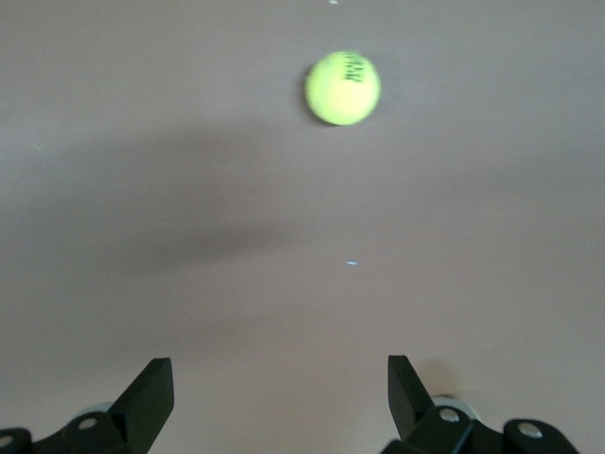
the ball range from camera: 13.0 inches
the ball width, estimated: 2.8 inches
